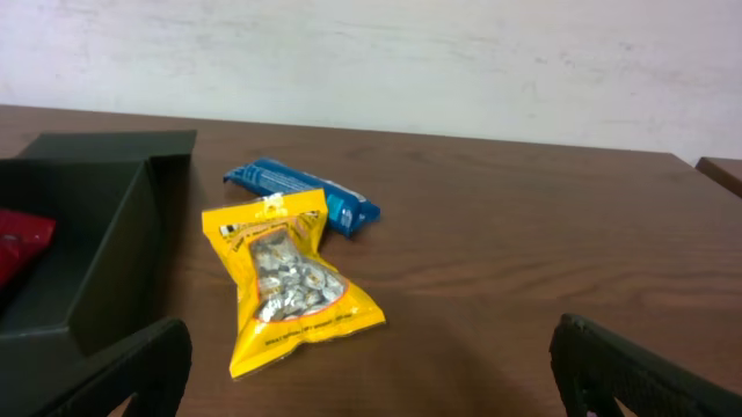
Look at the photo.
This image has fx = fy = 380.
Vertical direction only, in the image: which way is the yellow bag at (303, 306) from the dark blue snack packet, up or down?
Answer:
Down.
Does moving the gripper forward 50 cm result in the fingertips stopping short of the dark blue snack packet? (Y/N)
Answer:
N.
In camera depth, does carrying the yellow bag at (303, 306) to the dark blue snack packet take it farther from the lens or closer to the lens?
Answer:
Farther.
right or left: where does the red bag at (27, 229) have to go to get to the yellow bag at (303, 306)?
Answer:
Right.
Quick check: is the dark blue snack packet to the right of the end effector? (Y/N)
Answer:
N.
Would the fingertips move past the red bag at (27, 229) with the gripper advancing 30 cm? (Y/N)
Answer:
Y.
